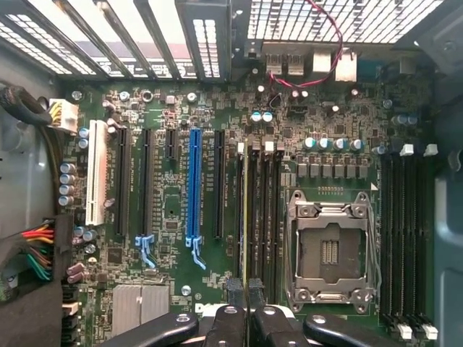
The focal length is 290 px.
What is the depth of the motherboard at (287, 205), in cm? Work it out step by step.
Actual size ≈ 32.0 cm
Edge pixels: (62, 208), (432, 204)
Apparent size = √((432 - 62)² + (208 - 204)²) = 370 px
Distance from the camera = focal length × actual size / apparent size = 290 × 32.0 / 370 = 25.1 cm
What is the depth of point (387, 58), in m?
0.232
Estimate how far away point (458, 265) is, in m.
0.220
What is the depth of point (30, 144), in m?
0.212
